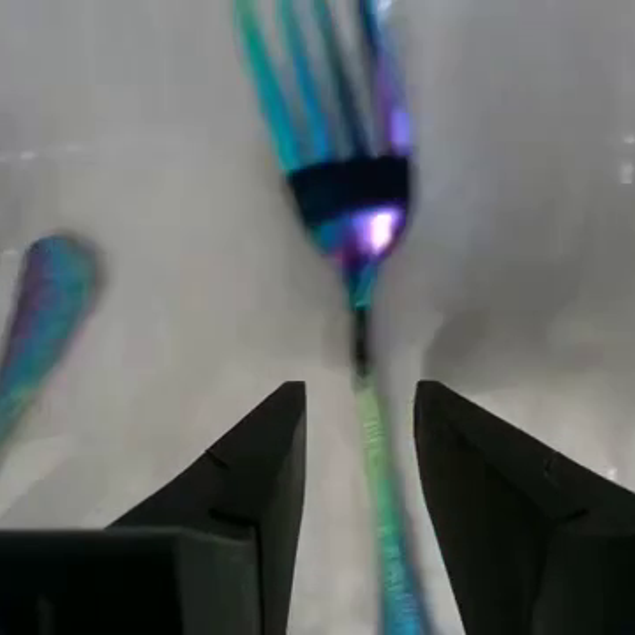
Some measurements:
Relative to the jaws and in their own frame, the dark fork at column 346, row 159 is one centimetre to the left, five centimetres up and one centimetre forward.
